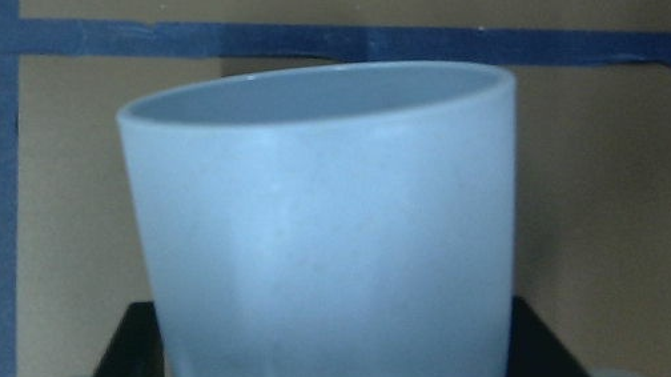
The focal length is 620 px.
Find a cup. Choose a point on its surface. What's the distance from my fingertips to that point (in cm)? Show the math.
Where the fingertips would meet: at (323, 320), depth ≈ 16.0 cm
Cup: at (325, 208), depth ≈ 10.1 cm
Forward = object depth − fingertip depth = 10.1 − 16.0 = -5.9 cm
Right of the fingertips ≈ -0.4 cm
Down from the fingertips ≈ -4.0 cm
Total distance = √(forward² + right² + down²) = √((-5.9)² + (-0.4)² + (-4.0)²) = 7.1 cm
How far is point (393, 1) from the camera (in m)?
0.17
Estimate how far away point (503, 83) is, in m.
0.16
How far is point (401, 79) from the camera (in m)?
0.17
